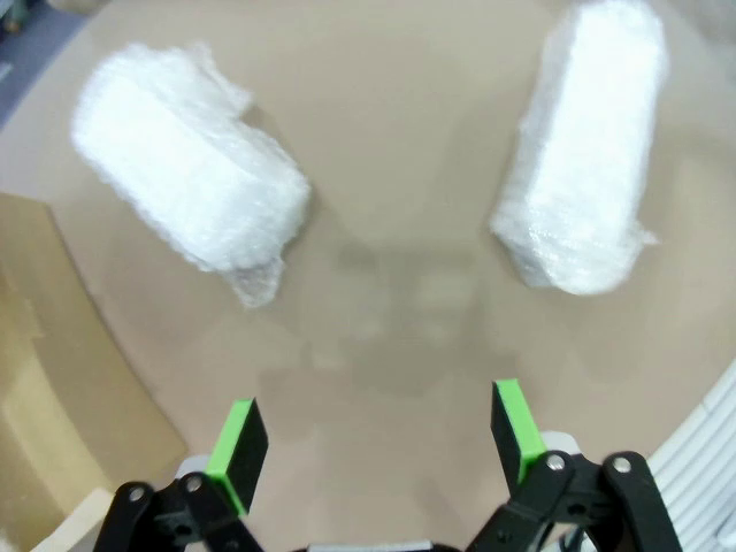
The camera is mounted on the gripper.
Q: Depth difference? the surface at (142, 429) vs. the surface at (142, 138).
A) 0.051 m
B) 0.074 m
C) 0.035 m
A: A) 0.051 m
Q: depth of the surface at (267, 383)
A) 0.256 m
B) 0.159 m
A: A) 0.256 m
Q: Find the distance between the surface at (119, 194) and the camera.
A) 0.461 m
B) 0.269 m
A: B) 0.269 m
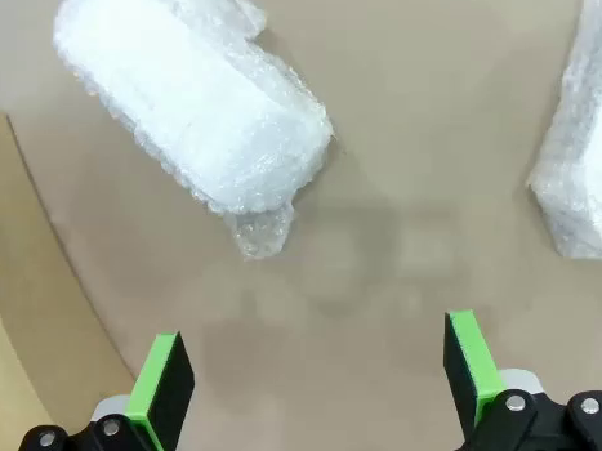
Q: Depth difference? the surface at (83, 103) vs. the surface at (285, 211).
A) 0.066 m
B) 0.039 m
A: B) 0.039 m
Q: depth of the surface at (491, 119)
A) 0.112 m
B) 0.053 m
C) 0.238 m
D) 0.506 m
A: C) 0.238 m
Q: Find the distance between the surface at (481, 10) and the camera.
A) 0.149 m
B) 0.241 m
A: B) 0.241 m
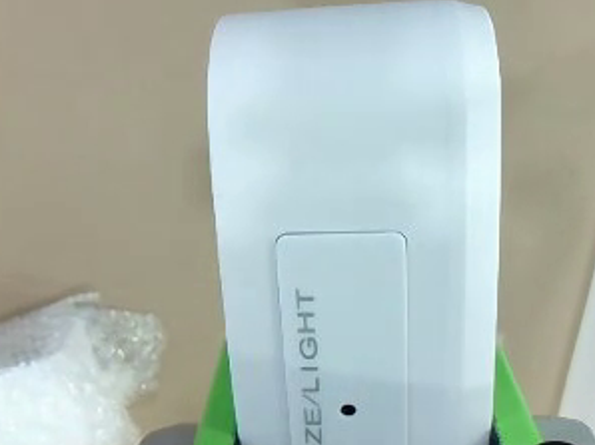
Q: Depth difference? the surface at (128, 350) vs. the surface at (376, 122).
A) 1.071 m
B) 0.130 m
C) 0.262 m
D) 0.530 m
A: C) 0.262 m
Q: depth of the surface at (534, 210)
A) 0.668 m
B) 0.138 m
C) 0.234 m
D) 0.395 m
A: D) 0.395 m
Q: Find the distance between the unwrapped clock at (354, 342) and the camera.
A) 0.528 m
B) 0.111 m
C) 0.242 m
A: B) 0.111 m
